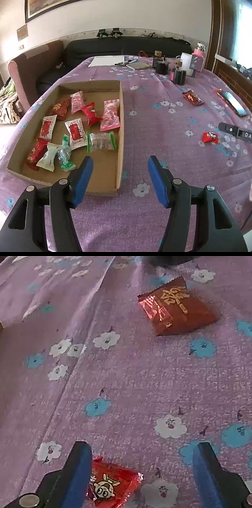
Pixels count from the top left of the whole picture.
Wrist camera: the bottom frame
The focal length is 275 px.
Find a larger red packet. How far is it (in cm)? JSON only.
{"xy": [178, 309], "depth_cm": 22.7}
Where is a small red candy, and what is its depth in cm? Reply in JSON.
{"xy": [115, 487], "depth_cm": 14.1}
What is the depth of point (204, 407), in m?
0.176
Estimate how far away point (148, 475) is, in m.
0.155
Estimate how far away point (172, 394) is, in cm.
19.0
